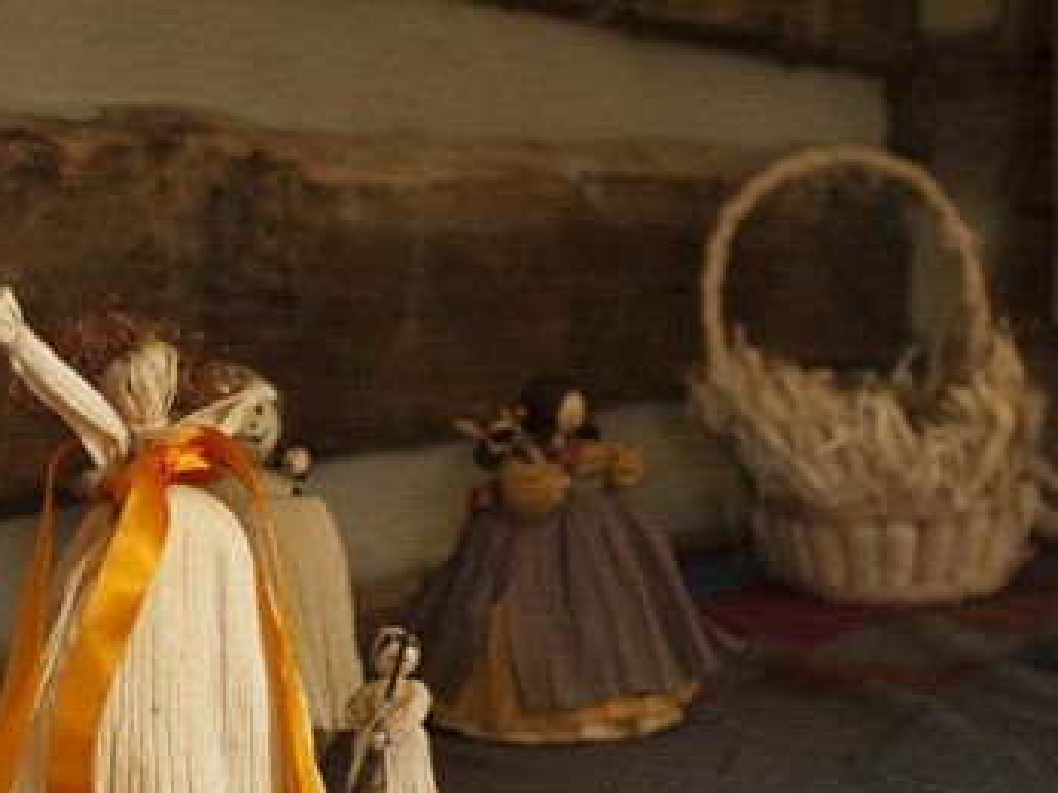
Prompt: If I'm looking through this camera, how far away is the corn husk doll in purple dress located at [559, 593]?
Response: 117.1 centimetres

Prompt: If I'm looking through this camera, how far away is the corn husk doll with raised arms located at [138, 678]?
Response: 96.3 centimetres

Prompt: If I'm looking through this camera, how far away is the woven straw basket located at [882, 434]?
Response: 140.0 centimetres

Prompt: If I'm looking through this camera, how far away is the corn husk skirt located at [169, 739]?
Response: 96.3 centimetres

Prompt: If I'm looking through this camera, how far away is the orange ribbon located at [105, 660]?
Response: 95.6 centimetres

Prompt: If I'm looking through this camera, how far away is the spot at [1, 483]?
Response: 121.2 centimetres

